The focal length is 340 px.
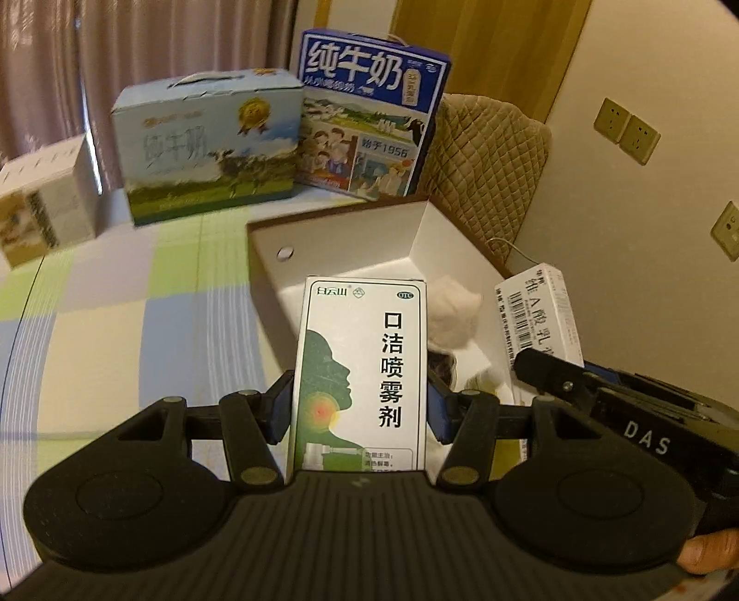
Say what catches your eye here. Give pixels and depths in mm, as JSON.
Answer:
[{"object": "box", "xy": [462, 259], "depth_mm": 418}]

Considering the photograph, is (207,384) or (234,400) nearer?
(234,400)

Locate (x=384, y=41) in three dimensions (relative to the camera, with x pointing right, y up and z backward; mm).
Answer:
(36, 386, -423)

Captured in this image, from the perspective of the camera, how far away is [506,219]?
87.2 cm

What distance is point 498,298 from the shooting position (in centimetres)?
20.2

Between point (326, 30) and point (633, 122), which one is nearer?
point (326, 30)

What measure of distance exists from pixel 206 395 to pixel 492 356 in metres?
0.340

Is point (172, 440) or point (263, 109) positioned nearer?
point (172, 440)

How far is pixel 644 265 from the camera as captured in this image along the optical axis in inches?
23.09

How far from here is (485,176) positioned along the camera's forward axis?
0.740m

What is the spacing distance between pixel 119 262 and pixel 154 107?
0.222 metres

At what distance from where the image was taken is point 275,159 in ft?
1.607

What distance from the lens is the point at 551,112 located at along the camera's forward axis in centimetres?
72.2

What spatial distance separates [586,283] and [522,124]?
427 millimetres

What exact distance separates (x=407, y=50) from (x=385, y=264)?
1.057 ft

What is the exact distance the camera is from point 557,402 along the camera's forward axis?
0.087 m

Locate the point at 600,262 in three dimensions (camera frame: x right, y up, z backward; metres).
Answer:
(0.590, 0.077, -0.700)

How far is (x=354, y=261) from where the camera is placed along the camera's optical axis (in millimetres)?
461
